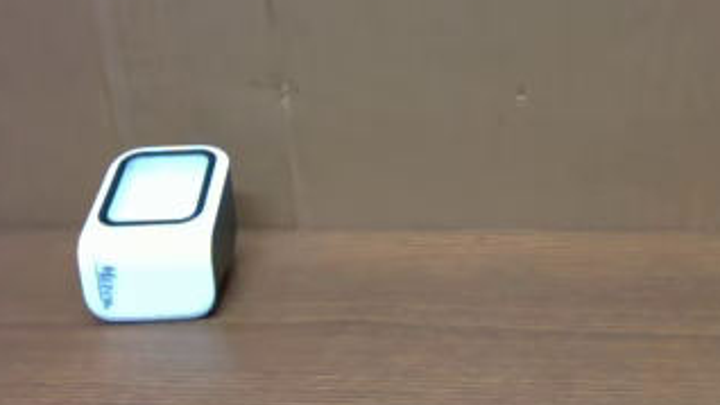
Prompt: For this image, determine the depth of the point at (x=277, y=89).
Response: 25 inches.

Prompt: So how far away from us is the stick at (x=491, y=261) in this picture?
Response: I can't find the stick in this picture.

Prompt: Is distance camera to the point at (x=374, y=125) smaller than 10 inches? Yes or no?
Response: No.

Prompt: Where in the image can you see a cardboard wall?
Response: (x=646, y=39)

